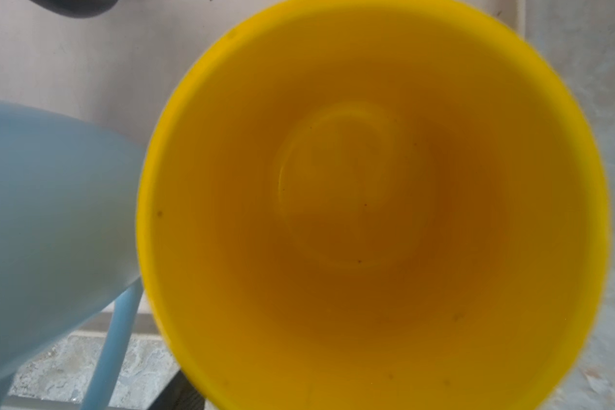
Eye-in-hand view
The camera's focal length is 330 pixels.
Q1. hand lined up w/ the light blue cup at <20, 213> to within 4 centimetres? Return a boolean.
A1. False

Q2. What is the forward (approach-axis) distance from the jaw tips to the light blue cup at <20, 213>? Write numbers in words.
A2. One centimetre.

